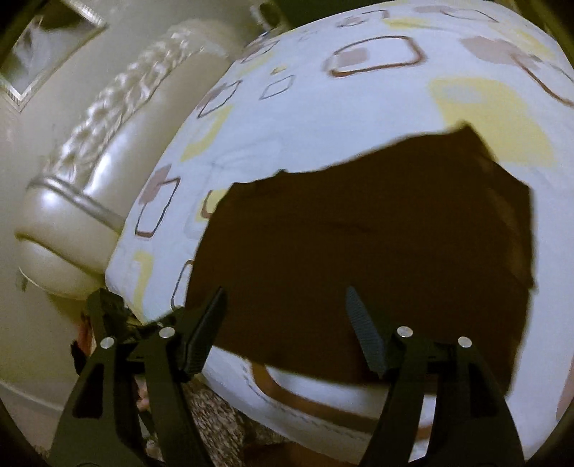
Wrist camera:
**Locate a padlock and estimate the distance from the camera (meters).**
No padlock in view, so I can't say.

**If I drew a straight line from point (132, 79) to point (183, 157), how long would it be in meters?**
Somewhere around 0.701m.

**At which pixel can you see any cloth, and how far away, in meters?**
(377, 252), 0.196m

